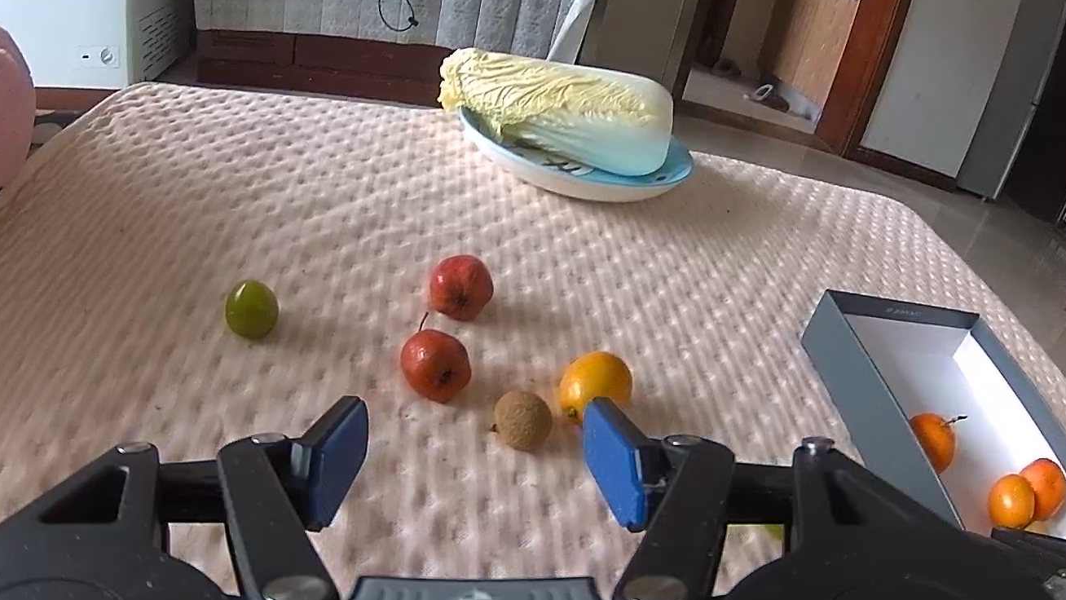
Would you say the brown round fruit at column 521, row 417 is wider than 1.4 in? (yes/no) No
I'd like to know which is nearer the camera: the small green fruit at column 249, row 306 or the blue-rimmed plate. The small green fruit
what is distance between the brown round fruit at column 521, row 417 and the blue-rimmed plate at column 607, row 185 8.9 in
